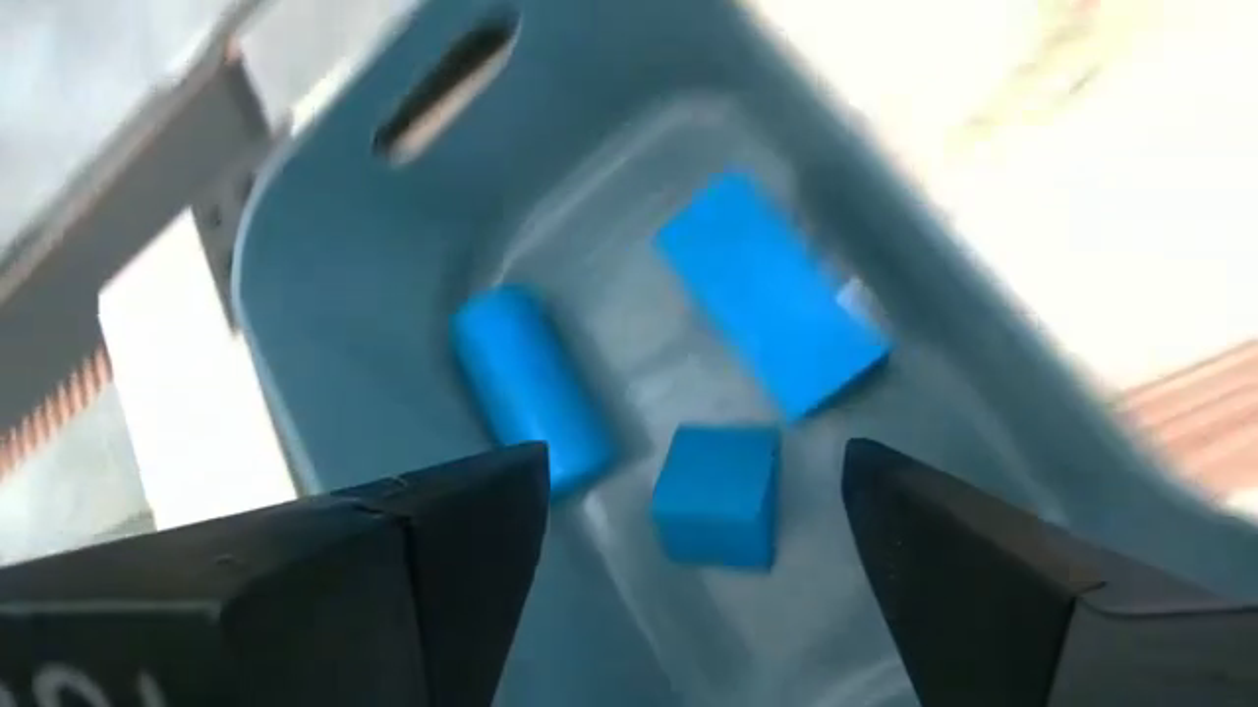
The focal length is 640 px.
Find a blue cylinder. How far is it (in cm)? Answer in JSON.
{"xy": [535, 399], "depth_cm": 19.7}
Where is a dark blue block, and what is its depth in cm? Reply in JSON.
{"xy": [714, 499], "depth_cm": 17.9}
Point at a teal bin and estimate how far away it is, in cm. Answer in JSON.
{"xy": [643, 97], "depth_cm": 19.5}
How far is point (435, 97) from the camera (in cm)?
17.2
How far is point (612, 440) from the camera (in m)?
0.202
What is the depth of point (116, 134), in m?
1.719
